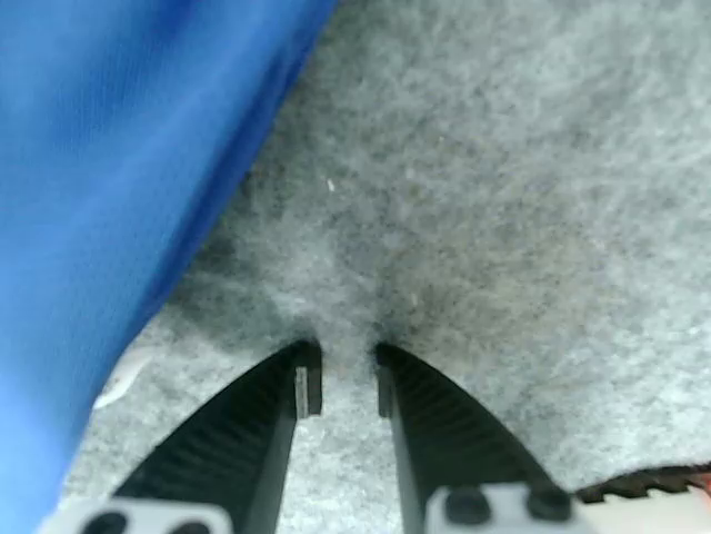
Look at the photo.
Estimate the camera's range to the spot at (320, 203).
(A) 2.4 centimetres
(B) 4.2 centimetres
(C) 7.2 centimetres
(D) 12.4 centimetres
(D) 12.4 centimetres
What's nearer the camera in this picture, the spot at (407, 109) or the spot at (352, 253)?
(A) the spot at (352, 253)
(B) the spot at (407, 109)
(B) the spot at (407, 109)
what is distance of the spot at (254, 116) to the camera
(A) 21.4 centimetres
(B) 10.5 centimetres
(B) 10.5 centimetres
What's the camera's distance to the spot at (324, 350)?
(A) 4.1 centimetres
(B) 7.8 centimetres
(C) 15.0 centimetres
(C) 15.0 centimetres
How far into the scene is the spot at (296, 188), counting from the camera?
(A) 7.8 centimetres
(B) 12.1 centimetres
(B) 12.1 centimetres
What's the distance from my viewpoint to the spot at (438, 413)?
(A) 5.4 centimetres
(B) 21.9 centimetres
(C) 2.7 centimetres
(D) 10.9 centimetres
(D) 10.9 centimetres
